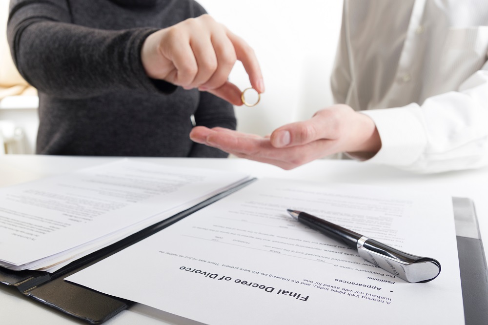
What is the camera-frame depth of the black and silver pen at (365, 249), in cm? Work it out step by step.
Edges: (288, 213), (441, 268)
Physical size across the view ≈ 11.5 cm
Apparent size = √((441 − 288)² + (268 − 213)²) = 163 px
Focal length ≈ 340 px
Distance = focal length × physical size ÷ apparent size = 340 × 11.5 ÷ 163 = 24.0 cm
